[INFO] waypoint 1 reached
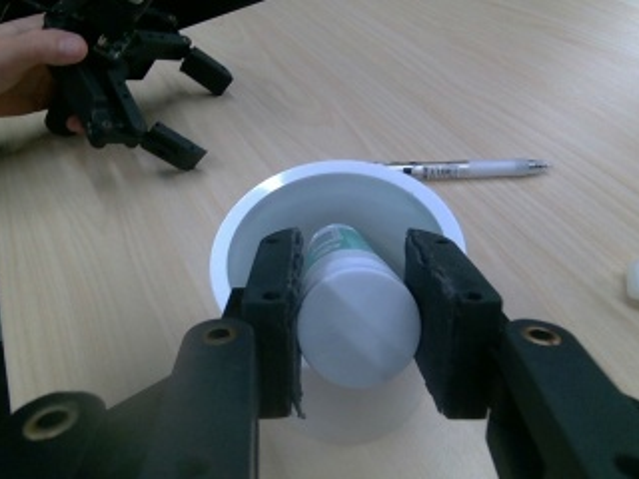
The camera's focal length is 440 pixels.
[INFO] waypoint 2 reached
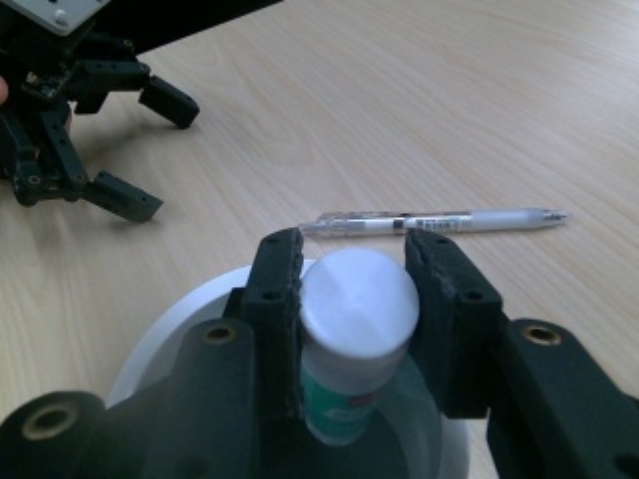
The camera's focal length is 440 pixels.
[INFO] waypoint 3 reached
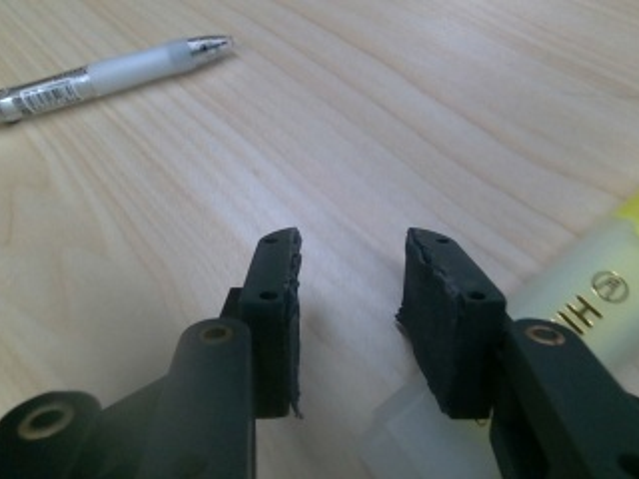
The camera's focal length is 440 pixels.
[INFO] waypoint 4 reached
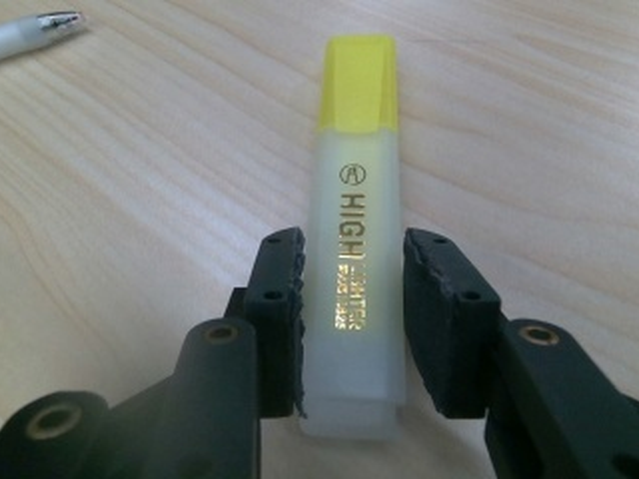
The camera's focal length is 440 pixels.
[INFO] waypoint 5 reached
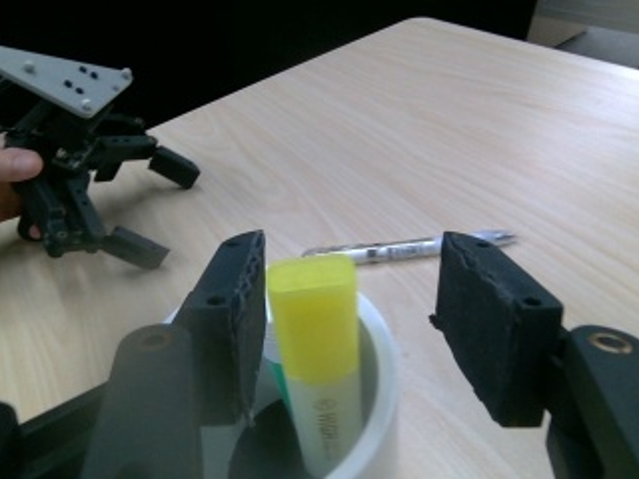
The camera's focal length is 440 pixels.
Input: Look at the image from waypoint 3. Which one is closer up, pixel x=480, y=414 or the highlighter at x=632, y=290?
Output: pixel x=480, y=414
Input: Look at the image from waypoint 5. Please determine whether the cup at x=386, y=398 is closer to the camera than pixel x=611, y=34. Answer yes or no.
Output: yes
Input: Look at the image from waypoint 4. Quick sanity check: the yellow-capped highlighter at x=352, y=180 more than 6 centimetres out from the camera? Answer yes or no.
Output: yes
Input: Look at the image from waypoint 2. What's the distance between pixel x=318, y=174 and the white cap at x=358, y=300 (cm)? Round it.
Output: 21 centimetres
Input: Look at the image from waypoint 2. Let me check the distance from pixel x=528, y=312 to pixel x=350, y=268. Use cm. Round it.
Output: 15 centimetres
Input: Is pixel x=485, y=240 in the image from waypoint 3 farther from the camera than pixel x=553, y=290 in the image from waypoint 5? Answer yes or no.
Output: no
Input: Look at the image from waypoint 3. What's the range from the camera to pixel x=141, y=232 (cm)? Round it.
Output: 14 centimetres
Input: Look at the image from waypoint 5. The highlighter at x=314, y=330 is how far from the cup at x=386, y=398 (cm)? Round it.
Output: 4 centimetres
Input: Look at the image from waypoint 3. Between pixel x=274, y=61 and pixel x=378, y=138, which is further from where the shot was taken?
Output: pixel x=274, y=61
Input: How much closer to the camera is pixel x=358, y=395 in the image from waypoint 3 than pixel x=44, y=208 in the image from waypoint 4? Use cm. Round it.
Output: 3 centimetres
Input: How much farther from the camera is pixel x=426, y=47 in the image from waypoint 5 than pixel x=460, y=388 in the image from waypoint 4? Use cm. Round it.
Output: 45 centimetres
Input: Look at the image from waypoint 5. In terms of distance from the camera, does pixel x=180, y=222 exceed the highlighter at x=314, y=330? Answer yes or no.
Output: yes
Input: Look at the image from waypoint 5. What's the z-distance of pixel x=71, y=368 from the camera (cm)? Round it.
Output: 26 centimetres
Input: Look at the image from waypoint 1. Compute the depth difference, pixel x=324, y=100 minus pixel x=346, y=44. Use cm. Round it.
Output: -6 centimetres
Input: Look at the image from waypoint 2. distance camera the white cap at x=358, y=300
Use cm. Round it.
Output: 9 centimetres
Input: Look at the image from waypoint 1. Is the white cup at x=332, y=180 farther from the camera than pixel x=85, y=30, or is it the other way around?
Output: pixel x=85, y=30
